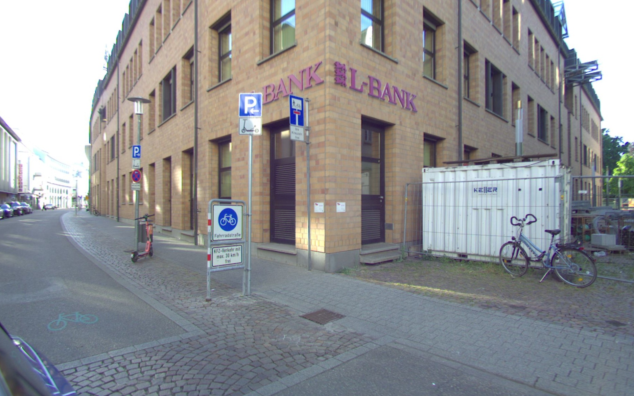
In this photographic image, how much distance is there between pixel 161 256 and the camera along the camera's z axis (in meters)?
10.1

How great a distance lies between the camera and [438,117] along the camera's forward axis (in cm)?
1083

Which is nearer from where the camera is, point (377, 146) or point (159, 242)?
point (377, 146)

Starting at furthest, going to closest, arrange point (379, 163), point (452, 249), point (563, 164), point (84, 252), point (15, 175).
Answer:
point (15, 175)
point (84, 252)
point (379, 163)
point (452, 249)
point (563, 164)

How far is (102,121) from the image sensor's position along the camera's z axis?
34146 millimetres

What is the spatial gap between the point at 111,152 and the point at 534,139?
32.8 metres

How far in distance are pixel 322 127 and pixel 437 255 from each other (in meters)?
4.45

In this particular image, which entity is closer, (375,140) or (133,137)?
(375,140)

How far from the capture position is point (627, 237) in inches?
425

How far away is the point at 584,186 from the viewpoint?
6.43 meters

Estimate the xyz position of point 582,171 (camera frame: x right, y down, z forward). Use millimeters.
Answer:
(4989, -486, 6477)

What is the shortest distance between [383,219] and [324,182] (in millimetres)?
2750

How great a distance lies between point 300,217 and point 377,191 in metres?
2.69

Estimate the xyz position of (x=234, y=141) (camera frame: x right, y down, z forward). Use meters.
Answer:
(-2.47, -1.66, 10.06)

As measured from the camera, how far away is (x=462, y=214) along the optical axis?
27.8 ft

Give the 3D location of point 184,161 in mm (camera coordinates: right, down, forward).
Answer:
(-5455, -1448, 13696)

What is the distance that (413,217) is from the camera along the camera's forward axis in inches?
374

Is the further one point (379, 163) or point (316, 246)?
point (379, 163)

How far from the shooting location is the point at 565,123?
27348mm

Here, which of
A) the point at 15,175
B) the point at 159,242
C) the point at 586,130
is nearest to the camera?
the point at 159,242

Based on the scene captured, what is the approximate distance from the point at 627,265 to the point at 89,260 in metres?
13.3

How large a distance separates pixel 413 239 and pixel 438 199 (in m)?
1.36

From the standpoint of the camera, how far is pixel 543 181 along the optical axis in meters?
7.37
